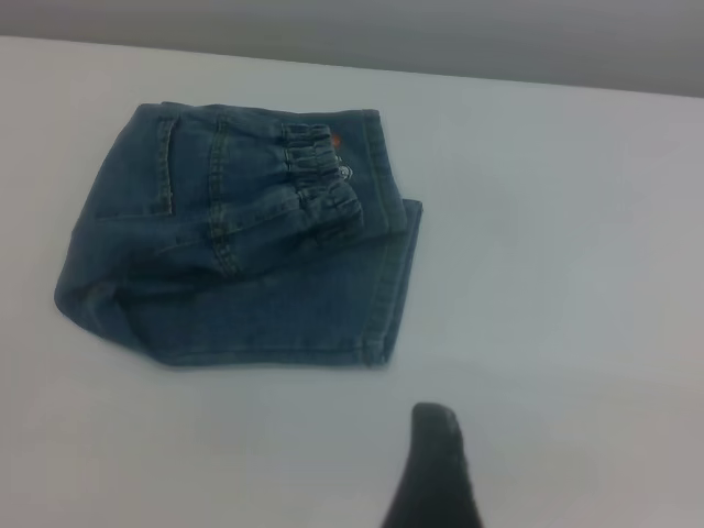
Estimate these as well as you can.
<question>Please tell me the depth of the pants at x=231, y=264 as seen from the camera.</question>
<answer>Looks like 0.525 m.</answer>
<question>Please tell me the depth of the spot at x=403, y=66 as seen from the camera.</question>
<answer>Looks like 0.817 m.</answer>
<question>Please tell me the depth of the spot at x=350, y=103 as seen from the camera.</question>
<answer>Looks like 0.716 m.</answer>
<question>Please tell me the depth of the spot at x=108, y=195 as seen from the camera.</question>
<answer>Looks like 0.577 m.</answer>
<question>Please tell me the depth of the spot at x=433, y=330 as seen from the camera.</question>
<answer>Looks like 0.520 m.</answer>
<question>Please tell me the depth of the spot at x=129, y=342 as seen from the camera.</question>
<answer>Looks like 0.490 m.</answer>
